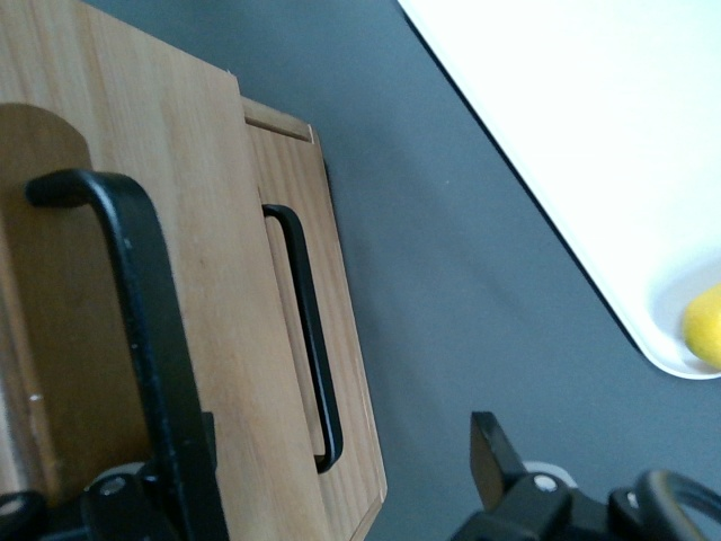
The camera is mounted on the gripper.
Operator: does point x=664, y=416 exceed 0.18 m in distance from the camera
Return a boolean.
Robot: true
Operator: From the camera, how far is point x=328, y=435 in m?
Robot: 0.263 m
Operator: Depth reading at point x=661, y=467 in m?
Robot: 0.320 m
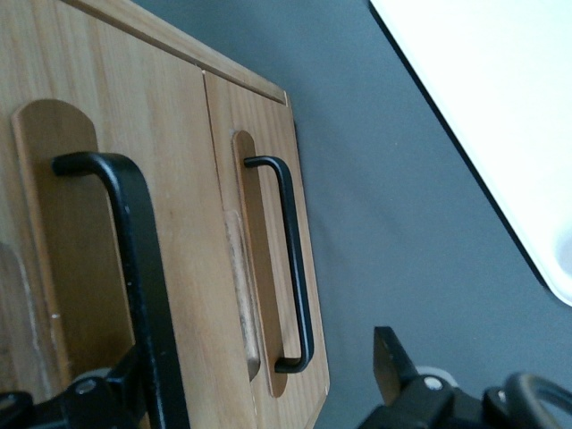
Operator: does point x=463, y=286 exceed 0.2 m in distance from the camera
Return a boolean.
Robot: true
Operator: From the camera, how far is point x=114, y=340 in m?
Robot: 0.140 m
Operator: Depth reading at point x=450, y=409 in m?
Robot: 0.086 m
